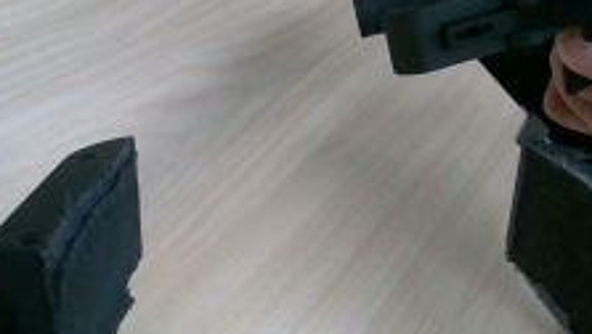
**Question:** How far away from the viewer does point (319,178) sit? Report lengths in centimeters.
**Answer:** Roughly 31.1 centimetres.

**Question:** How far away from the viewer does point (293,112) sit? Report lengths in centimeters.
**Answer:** Roughly 32.3 centimetres.

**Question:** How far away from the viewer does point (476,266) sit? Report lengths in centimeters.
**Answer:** Roughly 34.5 centimetres.

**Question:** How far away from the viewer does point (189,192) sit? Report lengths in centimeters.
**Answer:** Roughly 26.5 centimetres.

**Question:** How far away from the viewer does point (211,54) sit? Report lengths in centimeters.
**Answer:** Roughly 30.9 centimetres.

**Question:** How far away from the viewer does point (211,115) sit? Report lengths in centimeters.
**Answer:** Roughly 29.1 centimetres.

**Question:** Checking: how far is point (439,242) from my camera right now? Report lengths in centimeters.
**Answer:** Its depth is about 33.7 centimetres.

